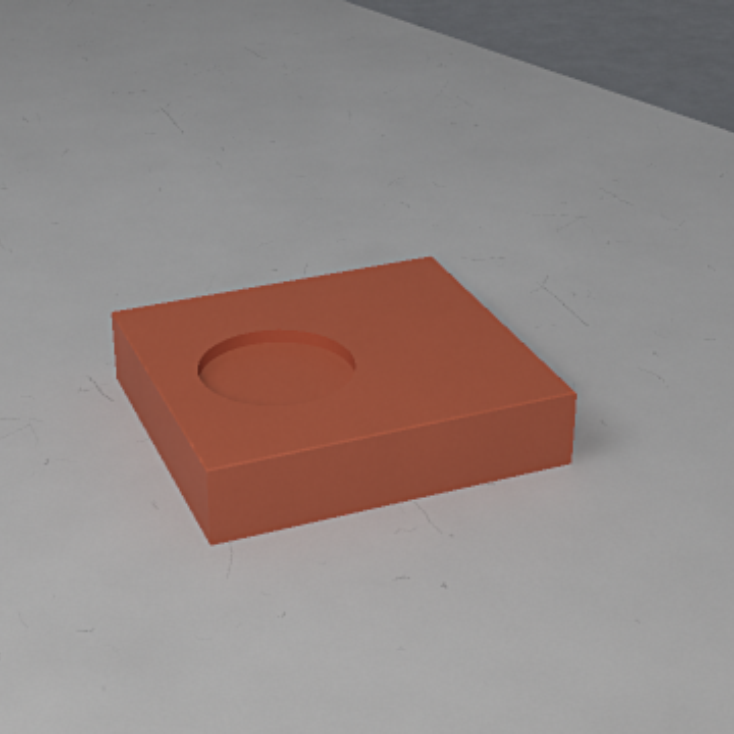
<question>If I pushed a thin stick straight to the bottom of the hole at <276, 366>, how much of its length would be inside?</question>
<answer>0.004 m</answer>
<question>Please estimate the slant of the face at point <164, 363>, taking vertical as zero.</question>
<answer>90 deg</answer>
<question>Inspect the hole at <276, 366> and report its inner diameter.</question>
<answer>0.043 m</answer>
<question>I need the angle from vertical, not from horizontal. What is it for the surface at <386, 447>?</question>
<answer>0 deg</answer>
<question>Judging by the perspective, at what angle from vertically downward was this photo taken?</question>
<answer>61 deg</answer>
